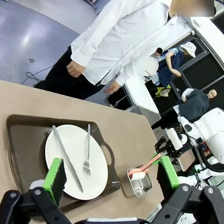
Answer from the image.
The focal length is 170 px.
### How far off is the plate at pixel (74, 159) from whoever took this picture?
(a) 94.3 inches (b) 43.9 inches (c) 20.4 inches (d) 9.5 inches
c

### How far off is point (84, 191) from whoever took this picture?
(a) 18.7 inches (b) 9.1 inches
a

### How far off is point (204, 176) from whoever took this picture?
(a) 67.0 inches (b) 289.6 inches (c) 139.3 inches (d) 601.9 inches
a

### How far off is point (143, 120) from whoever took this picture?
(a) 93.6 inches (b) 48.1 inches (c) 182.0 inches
b

